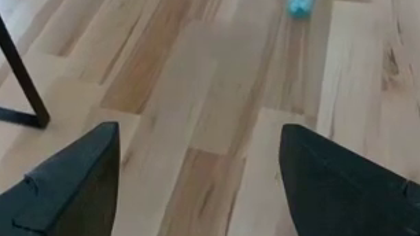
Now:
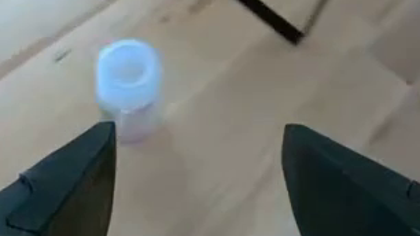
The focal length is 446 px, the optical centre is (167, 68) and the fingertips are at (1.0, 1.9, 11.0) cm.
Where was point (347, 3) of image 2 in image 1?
[79, 76]
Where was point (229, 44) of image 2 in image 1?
out of view
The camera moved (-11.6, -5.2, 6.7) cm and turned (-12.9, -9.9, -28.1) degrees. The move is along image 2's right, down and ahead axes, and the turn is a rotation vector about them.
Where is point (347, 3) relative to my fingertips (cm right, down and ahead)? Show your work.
Match in image 1: (79, 76)
Lens distortion: small
With the camera's turn undone = (79, 76) rotated by (12.9, 9.9, 28.1) degrees = (184, -46)
Parallax in x = 184 - 347 = -163 px
Pixels from centre = 184 - 167 = 17 px
Depth = (focal length * move right - pixels from centre * move ahead) / parallax = (446 * (-11.6) - 17 * 6.7) / (-163) = (-5173.6 - 113.9) / (-163) = -5287.5 / (-163) = 32.4 cm
Right of the camera = (x - centre x) * depth / focal length = (347 - 167) * 32.4 / 446 = 13.1 cm
Down from the camera = (y - centre y) * depth / focal length = (3 - 68) * 32.4 / 446 = -4.7 cm
Offset = (right, down, depth) - fingertips = (13.1, -4.7, 32.4) - (1.0, 1.9, 11.0) = (12.1, -6.6, 21.4) cm
If I closed now, would that point be between the fingertips? no
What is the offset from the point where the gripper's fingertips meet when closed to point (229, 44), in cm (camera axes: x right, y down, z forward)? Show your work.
Match in image 1: out of view, so can't triangulate
Estimated depth ~ 29.7 cm
Right of the camera = (x - centre x) * depth / focal length = (229 - 167) * 29.7 / 446 = 4.1 cm
Down from the camera = (y - centre y) * depth / focal length = (44 - 68) * 29.7 / 446 = -1.6 cm
Offset = (right, down, depth) - fingertips = (4.1, -1.6, 29.7) - (1.0, 1.9, 11.0) = (3.1, -3.5, 18.7) cm
If I closed now, would that point be between the fingertips? no
